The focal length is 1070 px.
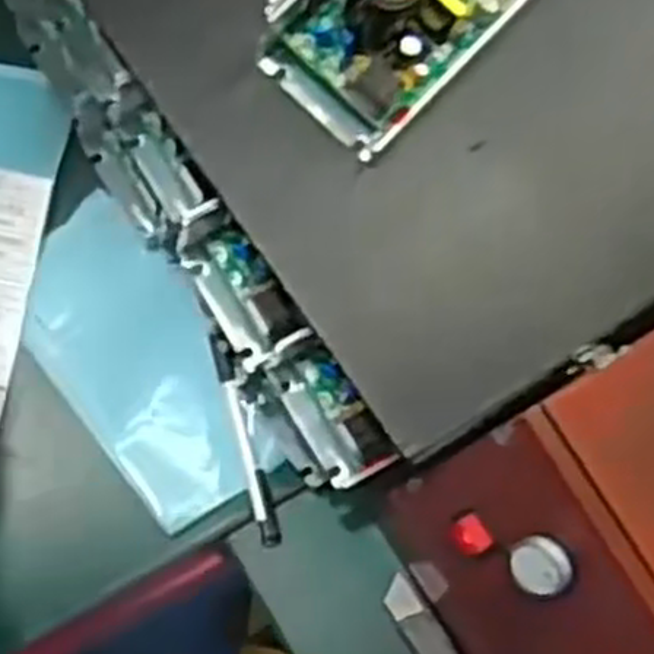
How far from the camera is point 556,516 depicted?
0.472 m

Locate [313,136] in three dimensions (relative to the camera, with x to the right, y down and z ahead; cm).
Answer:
(-0.8, -8.5, 50.8)

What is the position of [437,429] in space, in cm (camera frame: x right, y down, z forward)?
(4.8, 4.6, 47.8)

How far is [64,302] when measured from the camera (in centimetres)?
58.9

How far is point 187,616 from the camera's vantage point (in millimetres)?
1199

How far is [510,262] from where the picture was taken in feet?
1.682

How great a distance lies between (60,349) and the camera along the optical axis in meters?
0.582

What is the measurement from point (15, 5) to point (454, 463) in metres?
0.356

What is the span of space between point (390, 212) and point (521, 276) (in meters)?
0.067

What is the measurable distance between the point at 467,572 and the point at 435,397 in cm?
9.4

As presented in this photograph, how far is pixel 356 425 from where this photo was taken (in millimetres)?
513

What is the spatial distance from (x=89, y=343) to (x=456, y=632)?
0.255 metres

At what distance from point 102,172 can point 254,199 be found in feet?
0.494

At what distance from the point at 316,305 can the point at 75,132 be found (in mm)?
207

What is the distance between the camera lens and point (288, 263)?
0.489 meters

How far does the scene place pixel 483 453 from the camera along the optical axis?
0.488m

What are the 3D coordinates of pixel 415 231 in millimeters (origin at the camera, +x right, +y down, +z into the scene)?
(39, -42, 507)

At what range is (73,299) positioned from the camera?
590mm
